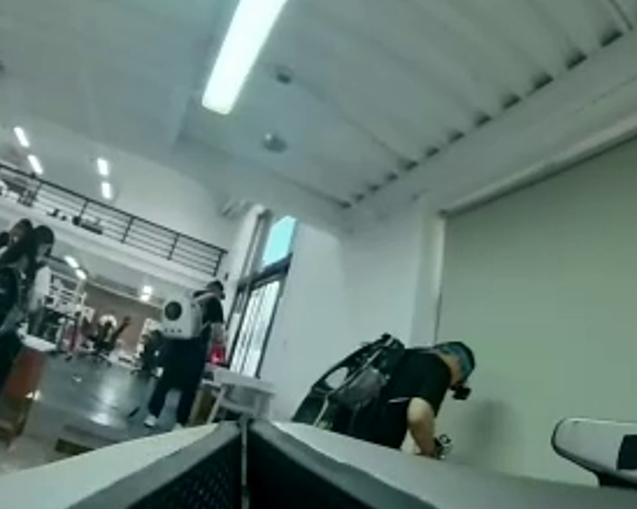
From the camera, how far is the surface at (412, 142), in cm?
262.3 cm
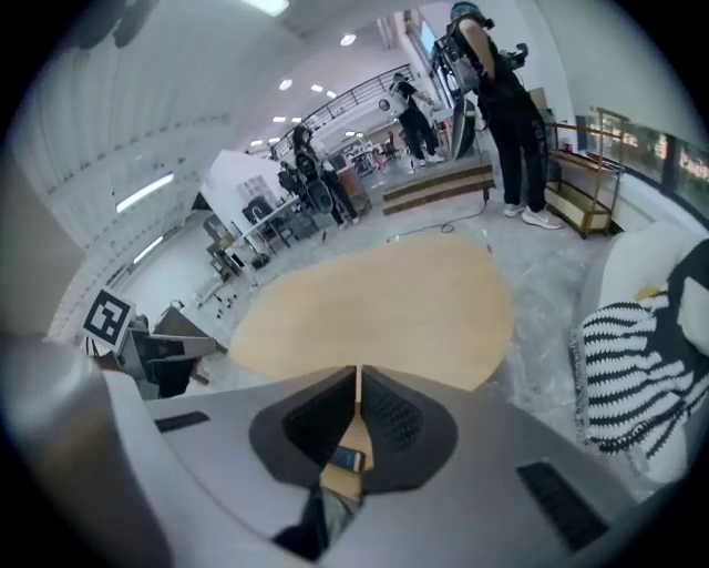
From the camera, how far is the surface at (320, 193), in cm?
203.3 cm
